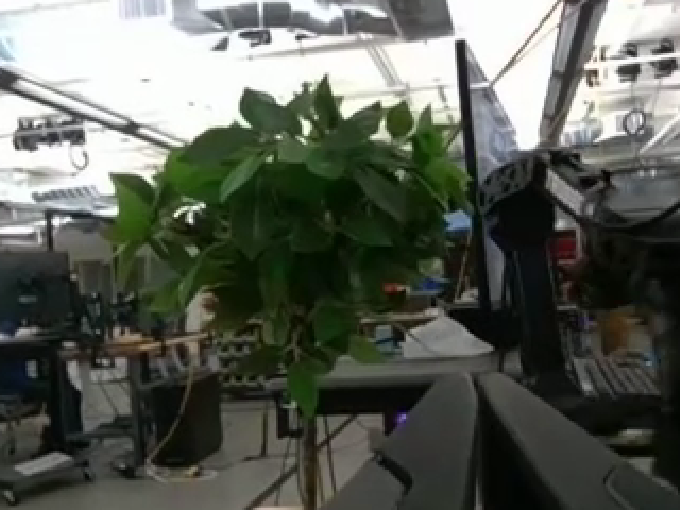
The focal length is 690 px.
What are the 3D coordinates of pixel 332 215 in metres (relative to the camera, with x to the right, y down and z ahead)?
(-0.003, -0.024, 0.427)

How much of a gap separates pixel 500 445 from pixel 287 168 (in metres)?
0.349

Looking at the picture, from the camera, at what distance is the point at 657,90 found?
191.65 inches

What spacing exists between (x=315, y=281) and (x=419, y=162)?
0.101m

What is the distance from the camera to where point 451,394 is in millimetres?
93

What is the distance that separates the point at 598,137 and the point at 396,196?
5.092m

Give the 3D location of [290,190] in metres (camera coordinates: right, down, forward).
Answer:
(-0.029, -0.039, 0.424)

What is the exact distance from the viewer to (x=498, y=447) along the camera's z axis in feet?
0.276

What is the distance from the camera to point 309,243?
1.389ft

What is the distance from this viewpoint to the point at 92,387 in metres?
5.270

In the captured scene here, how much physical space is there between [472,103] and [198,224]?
0.689 metres

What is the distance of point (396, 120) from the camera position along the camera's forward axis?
0.451 metres

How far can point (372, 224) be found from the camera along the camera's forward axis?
42.6cm

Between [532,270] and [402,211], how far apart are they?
0.330m

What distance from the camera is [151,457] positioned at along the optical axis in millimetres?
4861

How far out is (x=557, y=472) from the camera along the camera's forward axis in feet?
0.224

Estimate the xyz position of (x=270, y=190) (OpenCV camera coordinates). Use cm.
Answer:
(-4.0, -3.9, 42.6)
